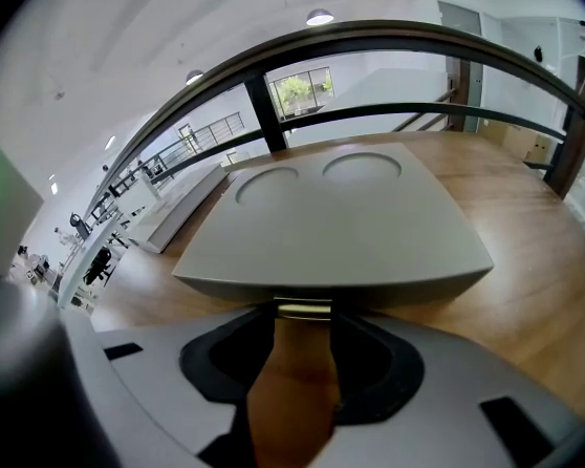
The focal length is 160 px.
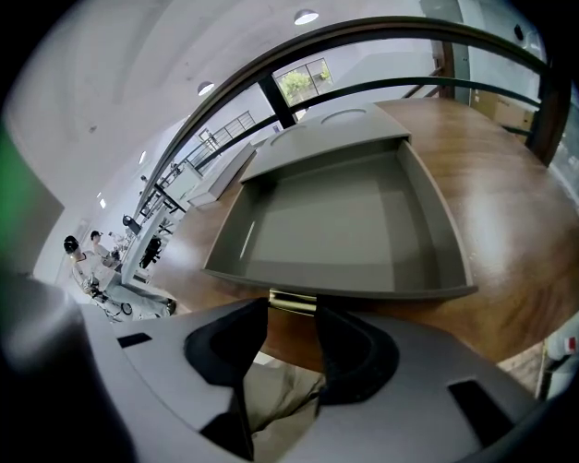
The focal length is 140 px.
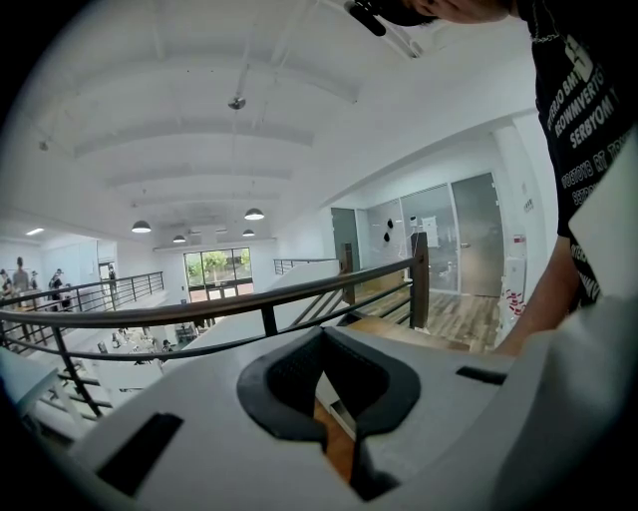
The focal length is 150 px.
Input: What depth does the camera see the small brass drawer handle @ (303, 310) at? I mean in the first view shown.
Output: 0.098 meters
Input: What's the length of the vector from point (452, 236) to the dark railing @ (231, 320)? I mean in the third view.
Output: 4.538 meters
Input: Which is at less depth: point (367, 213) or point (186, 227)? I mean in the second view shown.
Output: Point (367, 213)
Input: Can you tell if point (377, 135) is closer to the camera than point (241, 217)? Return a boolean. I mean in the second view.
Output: True
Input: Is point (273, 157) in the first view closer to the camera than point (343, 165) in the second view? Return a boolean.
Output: False
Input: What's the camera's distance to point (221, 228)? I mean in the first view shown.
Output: 0.150 meters
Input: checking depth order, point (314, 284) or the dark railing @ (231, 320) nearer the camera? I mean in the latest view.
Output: Point (314, 284)
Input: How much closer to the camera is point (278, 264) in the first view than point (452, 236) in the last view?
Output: 2.638 meters
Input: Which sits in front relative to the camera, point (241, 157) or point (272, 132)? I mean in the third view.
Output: Point (272, 132)
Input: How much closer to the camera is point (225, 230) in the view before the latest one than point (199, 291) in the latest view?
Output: 5.334 meters
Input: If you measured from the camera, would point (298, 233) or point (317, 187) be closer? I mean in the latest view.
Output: Point (317, 187)
